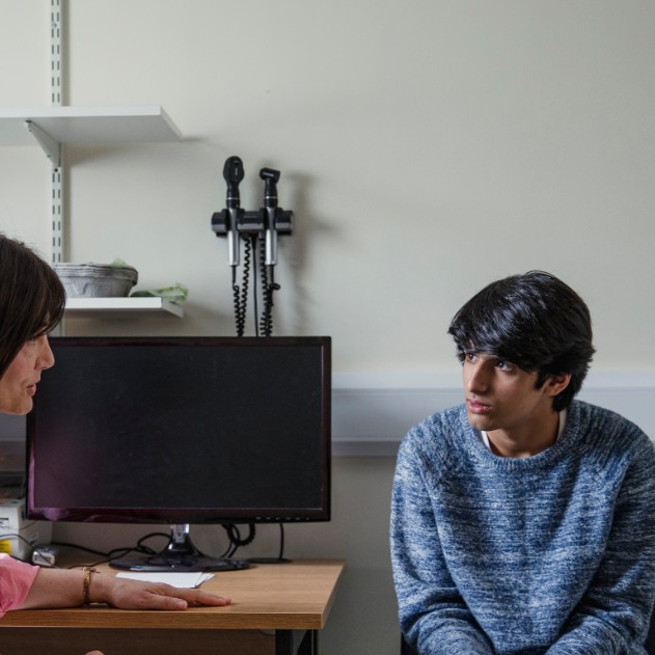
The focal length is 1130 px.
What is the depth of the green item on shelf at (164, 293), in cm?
231.4
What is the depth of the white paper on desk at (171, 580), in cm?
201.6
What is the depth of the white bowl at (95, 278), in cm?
222.7
